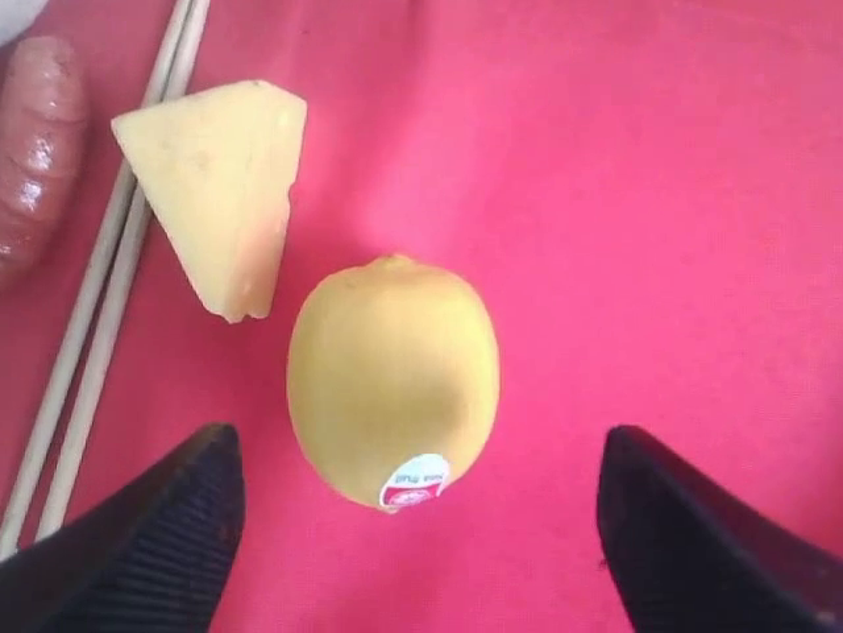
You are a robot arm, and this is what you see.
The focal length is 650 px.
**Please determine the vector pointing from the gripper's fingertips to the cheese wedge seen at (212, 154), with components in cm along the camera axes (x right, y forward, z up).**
(-5.9, 6.7, 7.1)

